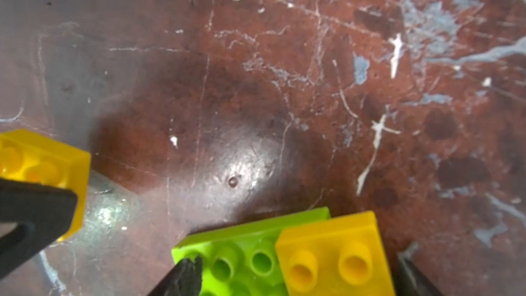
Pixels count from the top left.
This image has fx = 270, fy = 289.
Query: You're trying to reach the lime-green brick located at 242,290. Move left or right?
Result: Left.
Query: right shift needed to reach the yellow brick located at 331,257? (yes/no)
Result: Yes.
